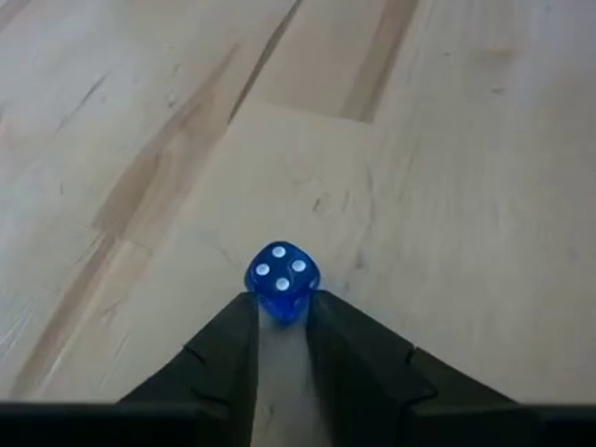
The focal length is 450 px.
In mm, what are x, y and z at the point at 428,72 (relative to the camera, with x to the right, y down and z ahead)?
(39, -46, 143)

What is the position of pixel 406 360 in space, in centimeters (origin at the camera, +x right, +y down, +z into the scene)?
(1.7, 2.2, 7.3)

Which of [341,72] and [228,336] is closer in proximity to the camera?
[228,336]

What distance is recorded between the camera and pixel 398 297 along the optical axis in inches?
4.17

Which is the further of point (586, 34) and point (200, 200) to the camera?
point (586, 34)

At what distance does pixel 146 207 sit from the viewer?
119 mm

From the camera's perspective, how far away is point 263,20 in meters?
0.16

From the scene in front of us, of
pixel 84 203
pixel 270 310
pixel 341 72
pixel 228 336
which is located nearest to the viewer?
pixel 228 336

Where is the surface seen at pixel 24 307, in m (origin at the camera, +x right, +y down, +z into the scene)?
(-0.068, 0.021, 0.104)

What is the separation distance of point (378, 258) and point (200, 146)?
0.06 meters

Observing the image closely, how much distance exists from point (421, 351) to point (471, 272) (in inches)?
1.54

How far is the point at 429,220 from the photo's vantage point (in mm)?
116

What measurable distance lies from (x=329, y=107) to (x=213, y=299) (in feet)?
0.22

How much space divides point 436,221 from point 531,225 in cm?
2.2

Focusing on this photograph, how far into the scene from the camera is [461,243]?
11.3cm

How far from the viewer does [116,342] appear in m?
0.10

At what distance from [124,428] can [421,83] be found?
0.13 metres

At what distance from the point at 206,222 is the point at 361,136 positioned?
50 millimetres

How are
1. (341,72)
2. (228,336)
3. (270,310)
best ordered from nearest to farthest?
(228,336) → (270,310) → (341,72)

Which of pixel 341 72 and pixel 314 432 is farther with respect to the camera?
pixel 341 72

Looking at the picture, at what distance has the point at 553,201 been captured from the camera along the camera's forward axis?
119mm

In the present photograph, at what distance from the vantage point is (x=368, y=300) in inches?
4.15

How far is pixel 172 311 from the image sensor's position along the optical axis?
10.4 cm
